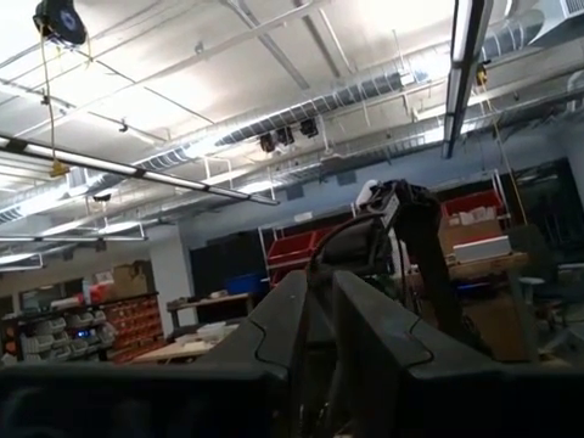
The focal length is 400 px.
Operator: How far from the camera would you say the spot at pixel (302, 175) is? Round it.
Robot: Somewhere near 5.2 meters.
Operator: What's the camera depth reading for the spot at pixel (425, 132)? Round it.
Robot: Maybe 4.8 meters.
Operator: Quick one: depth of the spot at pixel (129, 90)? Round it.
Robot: 3.6 meters.
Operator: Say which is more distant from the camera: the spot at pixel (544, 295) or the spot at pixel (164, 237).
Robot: My answer is the spot at pixel (164, 237).
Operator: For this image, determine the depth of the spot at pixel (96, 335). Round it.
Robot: Close to 4.1 meters.
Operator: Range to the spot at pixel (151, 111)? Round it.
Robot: Approximately 3.9 meters.
